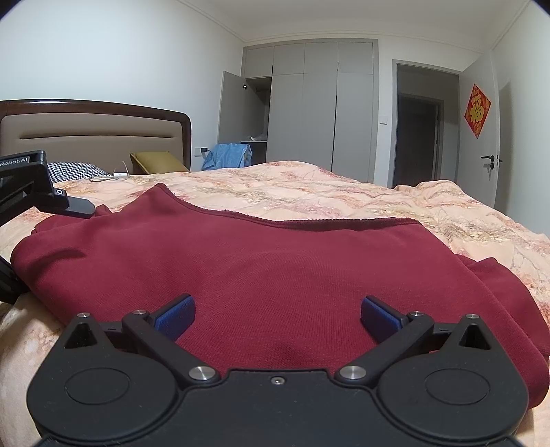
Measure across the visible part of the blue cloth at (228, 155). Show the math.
Actual size ~ 51.6 cm
Edge pixels: (205, 157), (251, 154)
Size in pixels = sqrt((251 - 205)**2 + (157 - 154)**2) = 46 px
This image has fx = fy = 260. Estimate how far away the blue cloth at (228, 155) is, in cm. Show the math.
Distance = focal length * actual size / size in pixels = 260 * 51.6 / 46 = 291.7 cm
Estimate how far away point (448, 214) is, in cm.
54.3
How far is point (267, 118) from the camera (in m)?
3.64
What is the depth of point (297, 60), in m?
2.65
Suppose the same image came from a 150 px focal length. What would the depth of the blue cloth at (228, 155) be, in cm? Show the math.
Distance = focal length * actual size / size in pixels = 150 * 51.6 / 46 = 168.3 cm
